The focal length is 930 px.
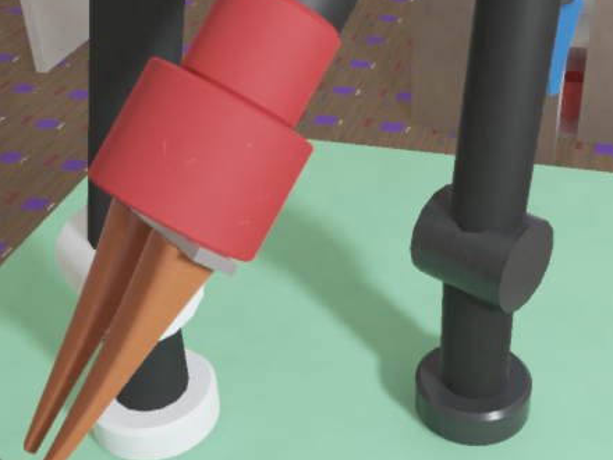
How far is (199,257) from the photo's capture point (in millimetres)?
377

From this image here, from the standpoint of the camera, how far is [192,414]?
72.6 cm

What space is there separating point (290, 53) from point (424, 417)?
42.4 cm

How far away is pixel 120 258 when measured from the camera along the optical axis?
0.423 meters

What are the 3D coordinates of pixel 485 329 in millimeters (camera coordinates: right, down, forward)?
(131, 73, 680)

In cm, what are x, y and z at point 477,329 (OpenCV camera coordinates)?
(12.5, 7.3, 68.1)

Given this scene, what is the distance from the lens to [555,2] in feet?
1.854

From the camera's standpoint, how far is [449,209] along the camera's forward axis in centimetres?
65.6

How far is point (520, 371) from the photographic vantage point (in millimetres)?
742

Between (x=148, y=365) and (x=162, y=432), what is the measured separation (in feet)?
0.177

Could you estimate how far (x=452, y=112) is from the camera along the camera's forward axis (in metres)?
2.410

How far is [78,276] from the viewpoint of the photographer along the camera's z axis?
667 mm

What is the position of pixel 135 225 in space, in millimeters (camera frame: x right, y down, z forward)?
(-76, -2, 422)

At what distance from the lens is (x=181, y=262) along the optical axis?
388mm
